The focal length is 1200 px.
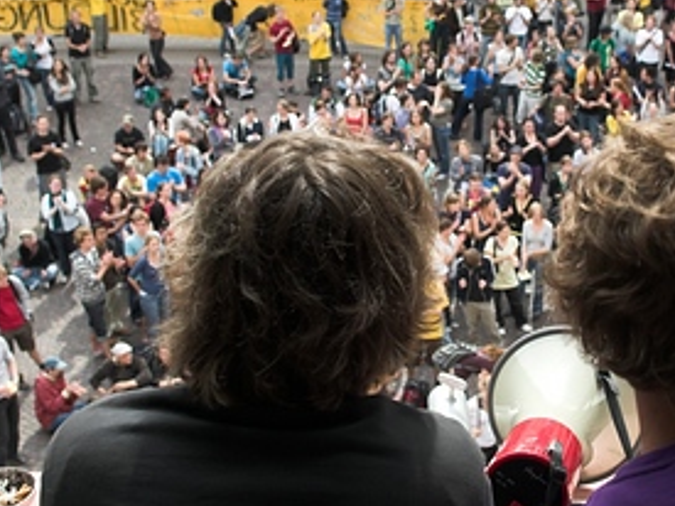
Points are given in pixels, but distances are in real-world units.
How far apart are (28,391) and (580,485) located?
5.31m

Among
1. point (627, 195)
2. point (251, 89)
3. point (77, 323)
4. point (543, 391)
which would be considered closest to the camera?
point (627, 195)

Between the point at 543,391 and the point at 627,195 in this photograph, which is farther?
the point at 543,391

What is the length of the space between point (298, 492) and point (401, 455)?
0.31 feet

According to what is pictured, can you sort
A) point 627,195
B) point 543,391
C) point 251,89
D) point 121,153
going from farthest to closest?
1. point 251,89
2. point 121,153
3. point 543,391
4. point 627,195

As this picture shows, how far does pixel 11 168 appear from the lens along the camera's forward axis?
31.9 feet

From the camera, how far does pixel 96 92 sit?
11084 millimetres

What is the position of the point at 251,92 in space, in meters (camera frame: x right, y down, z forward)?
(-0.74, -1.40, 10.54)

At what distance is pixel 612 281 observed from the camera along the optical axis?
3.07 feet

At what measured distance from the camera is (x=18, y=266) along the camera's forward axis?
7.63 metres

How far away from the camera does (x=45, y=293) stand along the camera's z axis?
761 centimetres

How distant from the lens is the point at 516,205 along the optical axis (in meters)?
7.21

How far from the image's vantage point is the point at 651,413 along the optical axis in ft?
3.28

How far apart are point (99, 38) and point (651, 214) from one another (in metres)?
11.8

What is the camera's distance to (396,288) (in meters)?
1.06

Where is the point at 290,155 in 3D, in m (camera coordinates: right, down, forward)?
(-0.04, -0.08, 1.05)

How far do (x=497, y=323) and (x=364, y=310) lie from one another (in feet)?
19.1

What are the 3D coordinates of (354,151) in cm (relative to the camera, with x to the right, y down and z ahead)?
(2, -9, 107)

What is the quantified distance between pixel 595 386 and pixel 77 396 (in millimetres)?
4618

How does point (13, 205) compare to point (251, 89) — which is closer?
point (13, 205)

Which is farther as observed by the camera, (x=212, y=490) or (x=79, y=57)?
(x=79, y=57)

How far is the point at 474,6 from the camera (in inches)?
504

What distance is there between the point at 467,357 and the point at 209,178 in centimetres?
430
